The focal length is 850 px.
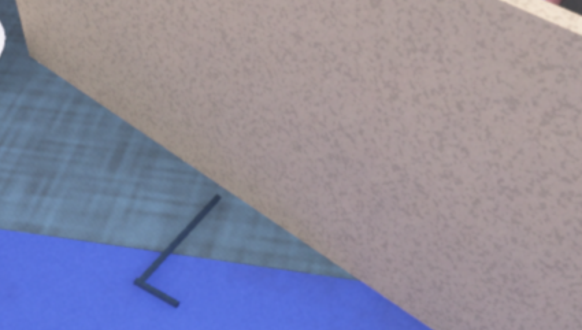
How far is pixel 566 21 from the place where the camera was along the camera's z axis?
24.6cm

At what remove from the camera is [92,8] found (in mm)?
420

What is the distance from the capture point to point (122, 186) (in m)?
0.429

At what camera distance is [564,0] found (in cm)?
31.0

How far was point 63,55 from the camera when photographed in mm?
470

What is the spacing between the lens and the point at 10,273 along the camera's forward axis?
0.392 meters

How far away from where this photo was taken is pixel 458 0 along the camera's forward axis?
0.867ft

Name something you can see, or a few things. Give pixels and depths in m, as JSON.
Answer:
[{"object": "hex key", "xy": [169, 252], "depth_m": 0.397}]

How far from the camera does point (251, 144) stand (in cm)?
39.0
